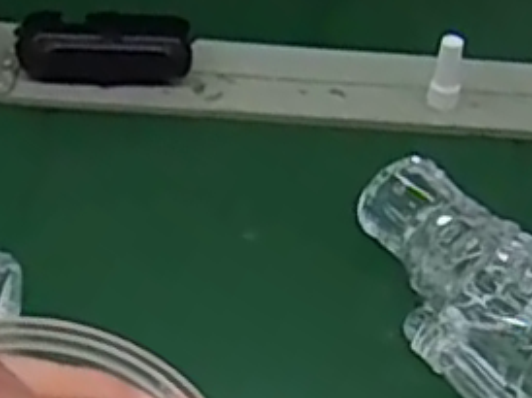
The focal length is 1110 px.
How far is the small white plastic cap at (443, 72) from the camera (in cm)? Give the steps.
Edges: (458, 34), (438, 111)
Physical span ≈ 5.2 cm
Span in pixels = √((458 − 438)² + (111 − 34)²) = 80 px
Distance = focal length × physical span ÷ span in pixels = 1110 × 5.2 ÷ 80 = 72.2 cm
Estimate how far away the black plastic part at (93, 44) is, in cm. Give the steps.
Edges: (15, 47), (192, 50)
Physical span ≈ 11.7 cm
Span in pixels = √((192 − 15)² + (50 − 47)²) = 177 px
Distance = focal length × physical span ÷ span in pixels = 1110 × 11.7 ÷ 177 = 73.4 cm
